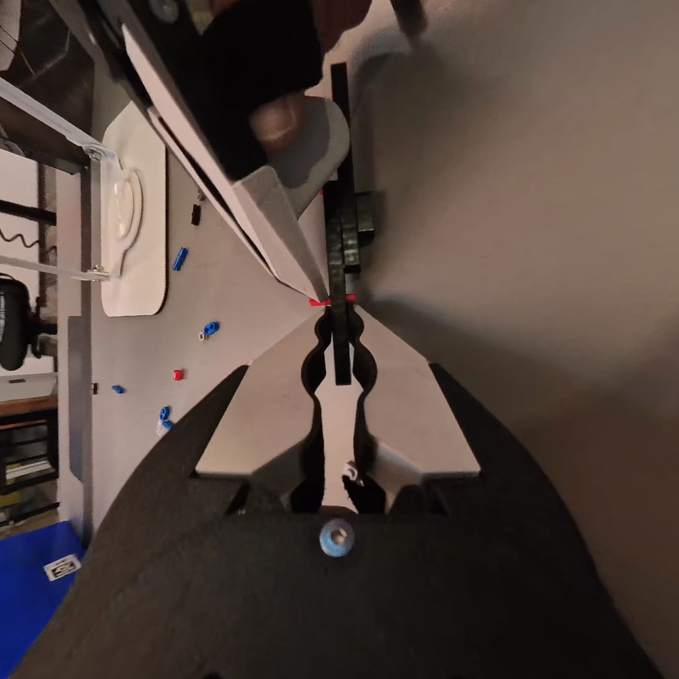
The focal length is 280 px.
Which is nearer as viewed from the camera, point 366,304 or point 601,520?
point 601,520

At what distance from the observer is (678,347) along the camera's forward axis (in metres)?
0.09

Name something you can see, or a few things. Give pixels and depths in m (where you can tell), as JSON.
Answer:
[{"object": "short red plastic pin", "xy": [315, 302]}, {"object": "white rounded-corner plastic tray", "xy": [147, 286], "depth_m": 0.288}, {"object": "stubby red plastic bush", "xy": [177, 375], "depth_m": 0.252}, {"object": "long black studless beam", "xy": [340, 360], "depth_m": 0.140}, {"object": "smooth grey table", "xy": [227, 330], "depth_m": 0.219}]

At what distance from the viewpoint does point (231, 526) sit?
5.1cm

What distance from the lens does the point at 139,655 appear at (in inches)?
1.48

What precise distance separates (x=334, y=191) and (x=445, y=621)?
0.15 metres

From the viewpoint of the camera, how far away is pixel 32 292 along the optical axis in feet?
10.01

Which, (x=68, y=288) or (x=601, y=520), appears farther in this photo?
(x=68, y=288)

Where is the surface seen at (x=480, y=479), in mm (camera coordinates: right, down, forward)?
(31, 30, 62)

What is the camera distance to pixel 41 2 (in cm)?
32.6

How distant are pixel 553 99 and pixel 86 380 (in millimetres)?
563

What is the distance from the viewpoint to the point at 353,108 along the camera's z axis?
5.98 inches

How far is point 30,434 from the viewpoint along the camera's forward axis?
201.0cm

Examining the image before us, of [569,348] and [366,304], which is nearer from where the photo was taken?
[569,348]

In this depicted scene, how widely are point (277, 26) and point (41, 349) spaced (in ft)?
13.44

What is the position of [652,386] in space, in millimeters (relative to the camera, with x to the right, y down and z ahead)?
(99, 15, 90)

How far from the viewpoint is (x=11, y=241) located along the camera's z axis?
8.818 feet

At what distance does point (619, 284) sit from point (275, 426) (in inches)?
4.66
